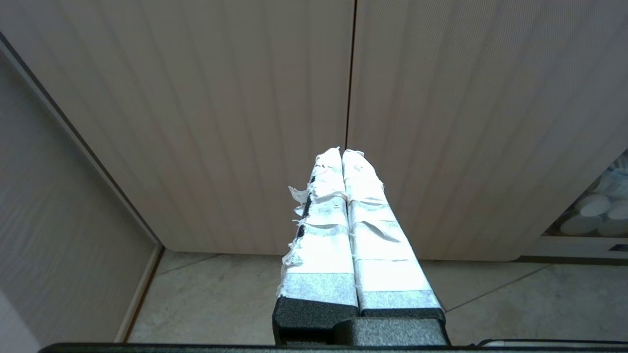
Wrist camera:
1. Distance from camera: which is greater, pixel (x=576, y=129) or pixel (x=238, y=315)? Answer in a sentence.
Ranking pixel (x=576, y=129) and pixel (x=238, y=315) by depth, the farther comes out as pixel (x=238, y=315).
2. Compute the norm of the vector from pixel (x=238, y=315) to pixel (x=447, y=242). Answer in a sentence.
Pixel (x=238, y=315) and pixel (x=447, y=242) are 52.1cm apart.
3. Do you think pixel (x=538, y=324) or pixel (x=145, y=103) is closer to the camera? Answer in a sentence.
Of pixel (x=538, y=324) and pixel (x=145, y=103), nearest the camera position is pixel (x=145, y=103).
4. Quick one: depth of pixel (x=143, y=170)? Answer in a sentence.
The range from the camera to pixel (x=143, y=170) is 62.7cm.
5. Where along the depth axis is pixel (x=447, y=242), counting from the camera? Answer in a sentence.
The camera sees pixel (x=447, y=242) at a depth of 72.3cm.
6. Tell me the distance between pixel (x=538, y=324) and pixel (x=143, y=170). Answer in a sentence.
Taking depth into account, pixel (x=538, y=324) and pixel (x=143, y=170) are 93.3cm apart.
